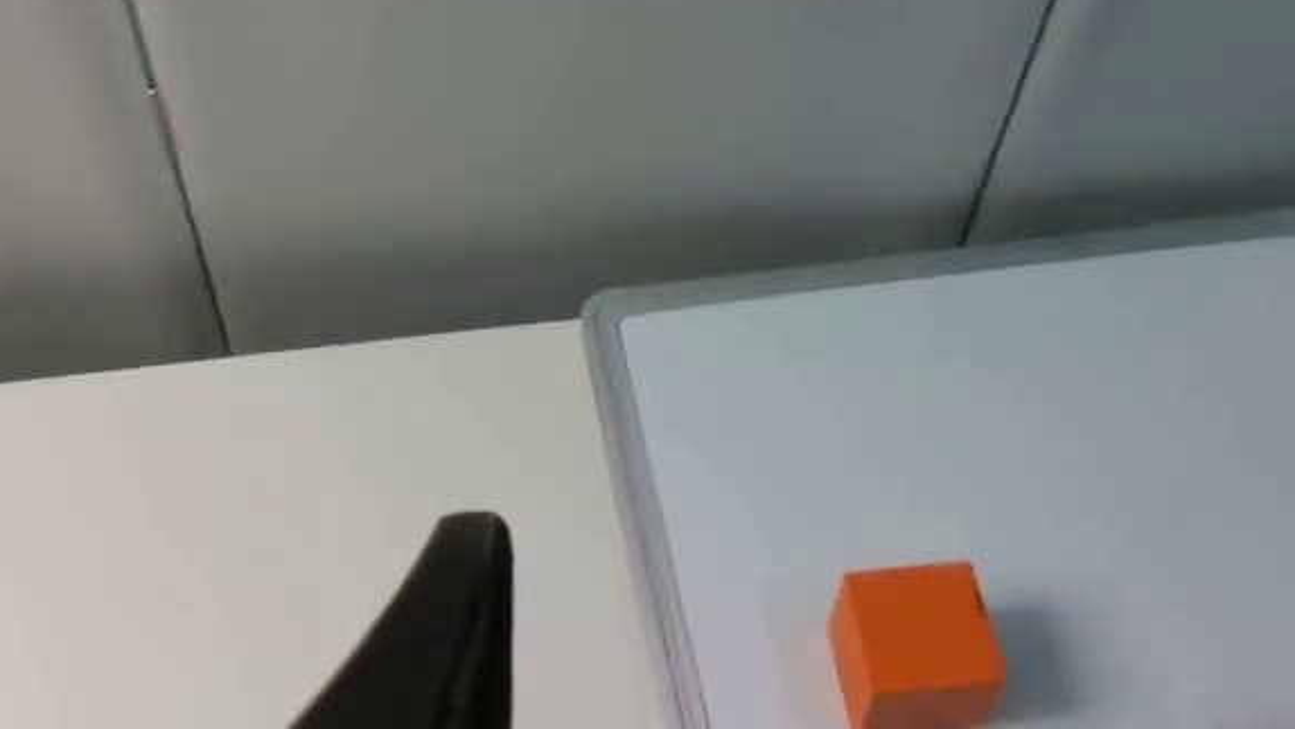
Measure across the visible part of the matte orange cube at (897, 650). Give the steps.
Real span ≈ 6.3 cm
Endpoints: (836, 657), (995, 641)
Span in the image = √((995 - 836)² + (657 - 641)²) = 160 px
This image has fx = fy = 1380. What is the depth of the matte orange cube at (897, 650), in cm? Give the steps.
Depth = focal length · real span / span in the image = 1380 · 6.3 / 160 = 54.3 cm
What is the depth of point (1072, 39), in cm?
64.9
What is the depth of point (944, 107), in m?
0.676
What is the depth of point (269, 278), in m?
0.720
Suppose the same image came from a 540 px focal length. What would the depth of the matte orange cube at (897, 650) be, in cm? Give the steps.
Depth = focal length · real span / span in the image = 540 · 6.3 / 160 = 21.3 cm
